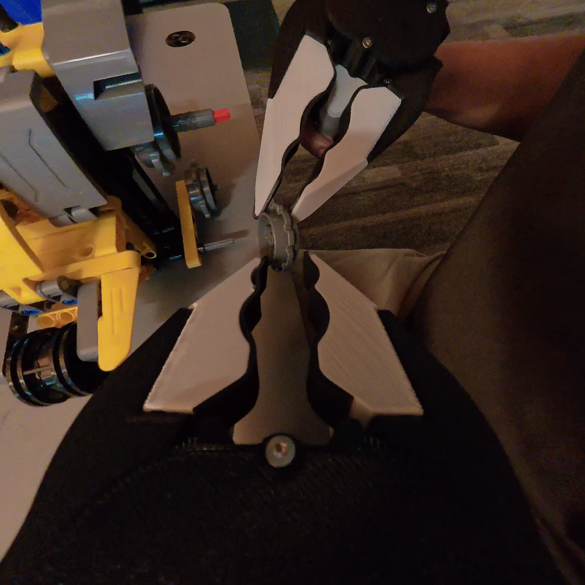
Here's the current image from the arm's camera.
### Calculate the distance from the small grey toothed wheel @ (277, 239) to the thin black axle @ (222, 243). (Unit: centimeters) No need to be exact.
About 4 centimetres, straight-line.

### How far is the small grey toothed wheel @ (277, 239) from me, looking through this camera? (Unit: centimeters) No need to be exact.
Approximately 14 centimetres.

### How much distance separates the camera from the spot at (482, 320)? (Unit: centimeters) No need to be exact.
About 16 centimetres from the camera.

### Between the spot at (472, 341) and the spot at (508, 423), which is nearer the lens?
The spot at (508, 423) is closer to the camera.

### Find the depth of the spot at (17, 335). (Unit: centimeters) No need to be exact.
Approximately 10 centimetres.

